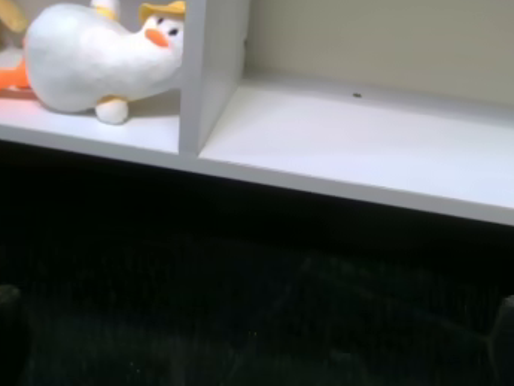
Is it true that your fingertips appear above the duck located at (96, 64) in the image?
No.
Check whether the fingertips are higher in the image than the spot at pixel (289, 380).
Yes.
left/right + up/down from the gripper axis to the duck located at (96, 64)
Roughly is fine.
Move 12 cm to the left and 3 cm down.
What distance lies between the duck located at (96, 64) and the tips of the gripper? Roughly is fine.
About 27 cm straight-line.
